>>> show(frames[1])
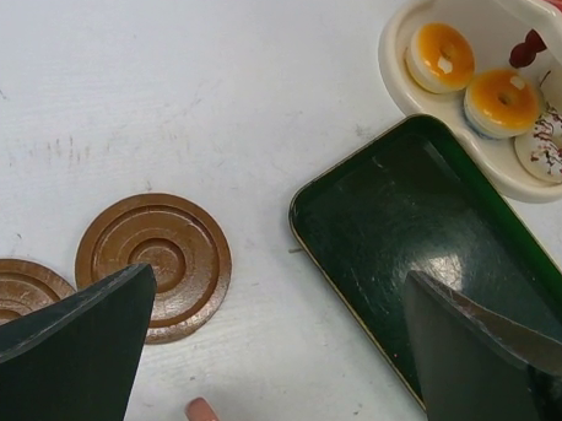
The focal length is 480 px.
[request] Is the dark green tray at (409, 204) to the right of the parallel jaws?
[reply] yes
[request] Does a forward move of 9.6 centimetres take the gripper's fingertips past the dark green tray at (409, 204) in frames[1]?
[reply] no
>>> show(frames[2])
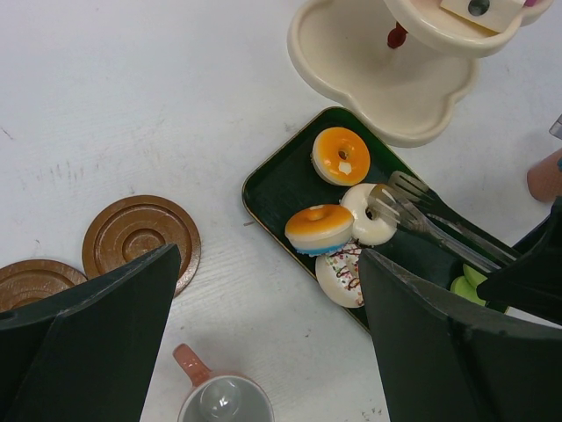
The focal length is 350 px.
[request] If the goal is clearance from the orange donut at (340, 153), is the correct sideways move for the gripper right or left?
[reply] left
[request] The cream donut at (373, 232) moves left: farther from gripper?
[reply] no
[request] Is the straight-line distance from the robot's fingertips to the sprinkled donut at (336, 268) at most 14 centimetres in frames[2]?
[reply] no
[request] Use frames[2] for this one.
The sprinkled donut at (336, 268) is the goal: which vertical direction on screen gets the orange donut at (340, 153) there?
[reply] down
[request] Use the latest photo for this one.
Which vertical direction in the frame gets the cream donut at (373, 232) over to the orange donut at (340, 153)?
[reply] up
